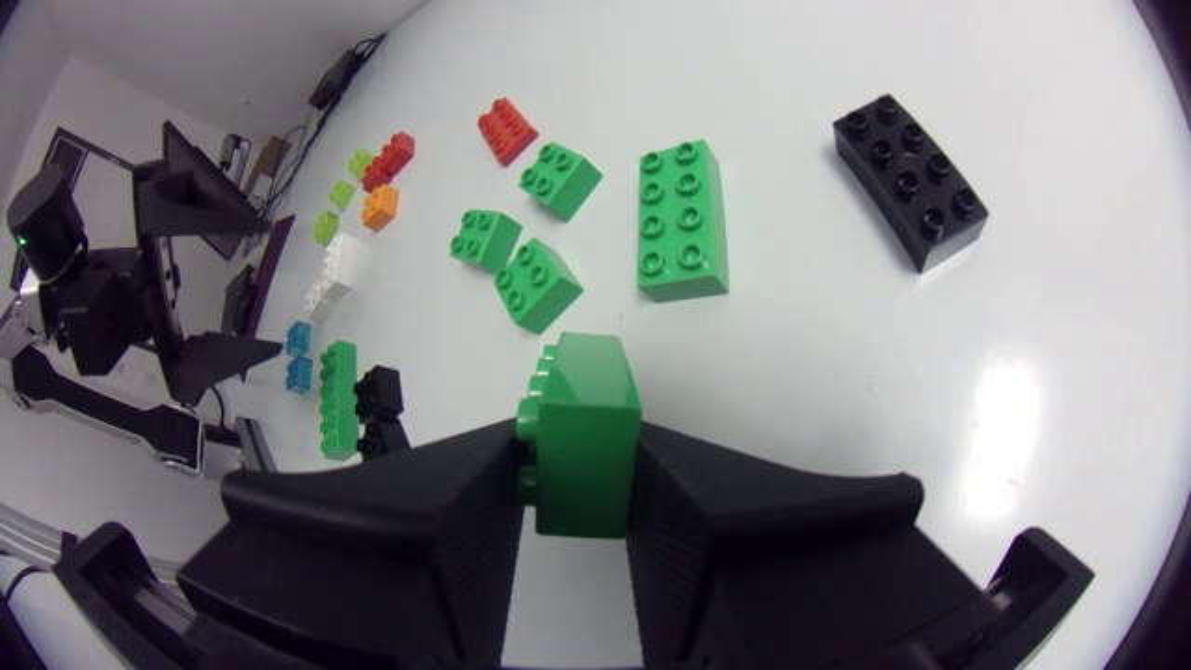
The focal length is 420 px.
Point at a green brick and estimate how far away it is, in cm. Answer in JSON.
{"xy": [581, 419], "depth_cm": 7.9}
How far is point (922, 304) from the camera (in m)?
0.111
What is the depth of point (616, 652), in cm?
13.3
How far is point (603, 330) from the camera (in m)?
0.186
